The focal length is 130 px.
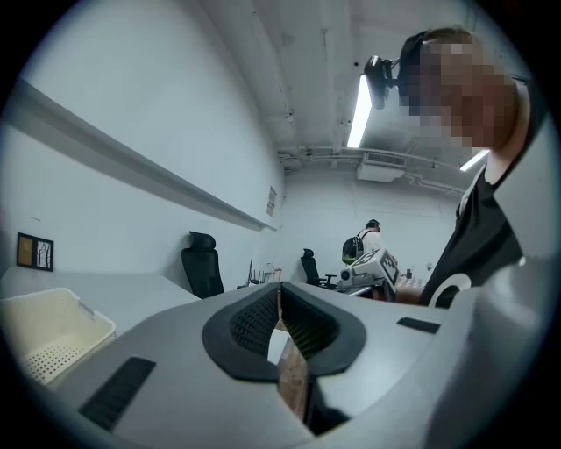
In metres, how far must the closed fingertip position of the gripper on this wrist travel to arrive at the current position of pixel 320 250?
2.80

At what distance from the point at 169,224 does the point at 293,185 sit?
8.897 feet

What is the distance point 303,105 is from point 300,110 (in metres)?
0.10

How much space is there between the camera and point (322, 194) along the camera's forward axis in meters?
2.90

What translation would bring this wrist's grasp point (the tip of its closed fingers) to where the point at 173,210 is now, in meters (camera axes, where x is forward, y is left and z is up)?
(0.742, 0.819, 0.145)

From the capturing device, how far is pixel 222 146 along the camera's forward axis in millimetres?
1082

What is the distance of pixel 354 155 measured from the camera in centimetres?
236.7

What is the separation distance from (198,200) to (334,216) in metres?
2.56

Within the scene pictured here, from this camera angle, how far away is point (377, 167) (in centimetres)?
213.7

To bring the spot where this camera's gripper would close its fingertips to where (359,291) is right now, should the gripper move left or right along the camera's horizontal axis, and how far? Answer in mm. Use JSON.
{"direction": "right", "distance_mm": 106}

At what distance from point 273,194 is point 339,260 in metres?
1.95

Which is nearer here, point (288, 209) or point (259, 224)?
point (259, 224)

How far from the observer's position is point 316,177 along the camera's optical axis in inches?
117.70

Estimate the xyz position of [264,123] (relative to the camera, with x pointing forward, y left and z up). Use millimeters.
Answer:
(1817, 236, 1600)

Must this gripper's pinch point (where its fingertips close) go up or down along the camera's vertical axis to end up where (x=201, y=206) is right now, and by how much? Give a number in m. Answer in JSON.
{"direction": "up", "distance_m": 0.206}

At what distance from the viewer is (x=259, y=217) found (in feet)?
6.63

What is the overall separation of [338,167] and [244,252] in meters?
2.82

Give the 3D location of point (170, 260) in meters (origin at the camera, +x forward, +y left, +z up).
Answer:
(0.848, 0.854, -0.293)

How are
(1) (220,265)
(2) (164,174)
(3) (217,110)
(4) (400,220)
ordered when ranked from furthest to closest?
(4) (400,220) → (1) (220,265) → (3) (217,110) → (2) (164,174)

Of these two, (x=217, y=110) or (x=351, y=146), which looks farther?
(x=351, y=146)

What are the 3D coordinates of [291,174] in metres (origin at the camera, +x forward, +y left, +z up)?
(3.158, -0.308, 1.192)

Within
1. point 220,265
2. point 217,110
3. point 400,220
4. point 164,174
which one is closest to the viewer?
point 164,174

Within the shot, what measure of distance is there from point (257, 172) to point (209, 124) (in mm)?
964

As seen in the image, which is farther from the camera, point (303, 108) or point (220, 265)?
point (303, 108)

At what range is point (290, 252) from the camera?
2851 millimetres

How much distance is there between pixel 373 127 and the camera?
1.74m

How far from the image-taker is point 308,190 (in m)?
2.99
